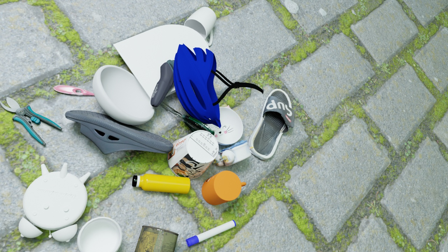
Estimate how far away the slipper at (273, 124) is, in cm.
102.7
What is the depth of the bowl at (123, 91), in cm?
83.0
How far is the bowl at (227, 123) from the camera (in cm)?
94.8
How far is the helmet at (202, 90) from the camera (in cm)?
85.2
